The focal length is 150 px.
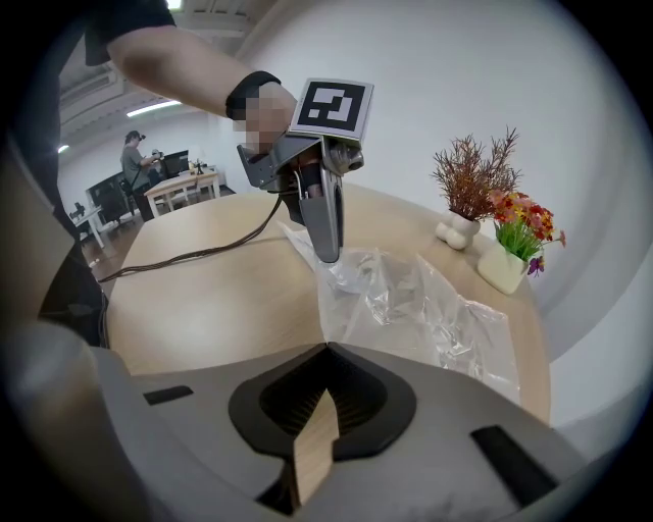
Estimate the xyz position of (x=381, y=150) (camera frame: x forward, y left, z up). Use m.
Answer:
(0.649, -0.263, 0.568)

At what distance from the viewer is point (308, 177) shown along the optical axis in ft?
0.467

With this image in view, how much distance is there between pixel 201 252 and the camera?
238 millimetres

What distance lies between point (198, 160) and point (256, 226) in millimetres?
2287

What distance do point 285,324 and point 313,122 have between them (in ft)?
0.643

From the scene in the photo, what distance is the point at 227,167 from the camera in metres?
2.898

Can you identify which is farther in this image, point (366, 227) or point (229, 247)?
point (366, 227)

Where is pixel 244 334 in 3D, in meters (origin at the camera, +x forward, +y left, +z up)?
(0.140, 0.087, -0.073)

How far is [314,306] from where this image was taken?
17.9 cm

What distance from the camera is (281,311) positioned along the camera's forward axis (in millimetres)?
169

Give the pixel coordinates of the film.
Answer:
[429, 307]

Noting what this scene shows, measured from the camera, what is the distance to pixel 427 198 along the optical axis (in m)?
0.605

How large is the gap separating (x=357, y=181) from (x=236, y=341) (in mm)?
919

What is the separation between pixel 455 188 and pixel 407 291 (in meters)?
0.294

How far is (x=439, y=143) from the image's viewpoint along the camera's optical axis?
1.505 ft

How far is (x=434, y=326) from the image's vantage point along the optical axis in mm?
157

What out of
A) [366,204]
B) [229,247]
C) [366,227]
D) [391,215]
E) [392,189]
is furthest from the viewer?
[392,189]

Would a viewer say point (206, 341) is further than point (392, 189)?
No
